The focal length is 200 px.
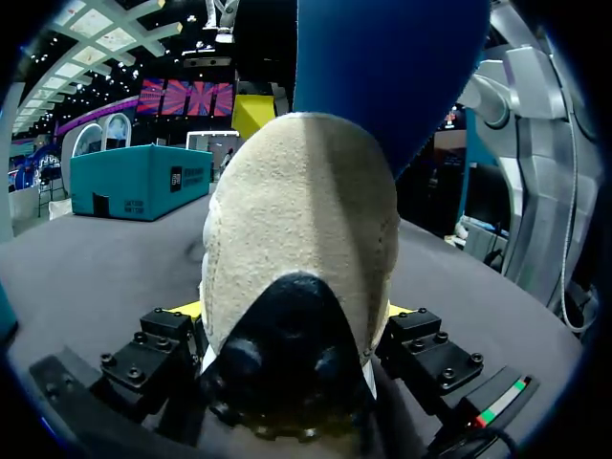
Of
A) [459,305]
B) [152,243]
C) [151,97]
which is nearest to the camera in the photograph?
[459,305]

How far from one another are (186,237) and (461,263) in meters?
0.444

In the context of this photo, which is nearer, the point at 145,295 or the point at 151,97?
the point at 145,295

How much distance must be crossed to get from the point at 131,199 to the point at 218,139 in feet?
18.672

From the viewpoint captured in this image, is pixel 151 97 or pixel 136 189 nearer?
pixel 136 189

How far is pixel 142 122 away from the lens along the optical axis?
13.085 ft

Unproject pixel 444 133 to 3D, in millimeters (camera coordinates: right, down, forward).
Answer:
(3425, -2260, 3480)

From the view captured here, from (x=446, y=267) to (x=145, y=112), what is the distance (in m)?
6.961

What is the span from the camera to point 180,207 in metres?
0.425

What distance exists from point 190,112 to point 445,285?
6.429 metres

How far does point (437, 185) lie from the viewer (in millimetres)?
3754

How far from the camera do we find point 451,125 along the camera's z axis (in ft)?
10.642

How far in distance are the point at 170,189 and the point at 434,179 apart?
16.277 ft

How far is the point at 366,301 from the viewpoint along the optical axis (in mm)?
51

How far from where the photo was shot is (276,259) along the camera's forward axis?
47 mm

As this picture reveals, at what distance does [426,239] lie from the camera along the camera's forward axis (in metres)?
0.382

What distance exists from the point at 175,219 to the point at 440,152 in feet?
16.876

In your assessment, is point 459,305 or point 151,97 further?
point 151,97

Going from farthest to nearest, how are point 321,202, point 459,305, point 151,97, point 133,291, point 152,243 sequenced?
1. point 151,97
2. point 152,243
3. point 459,305
4. point 133,291
5. point 321,202

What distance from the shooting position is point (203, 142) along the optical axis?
4.907 metres

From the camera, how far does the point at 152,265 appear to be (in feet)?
0.574

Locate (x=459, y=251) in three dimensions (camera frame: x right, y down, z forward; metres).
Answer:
(0.333, 0.048, 0.323)

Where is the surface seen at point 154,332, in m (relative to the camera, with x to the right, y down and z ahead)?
(-0.055, 0.039, 0.055)
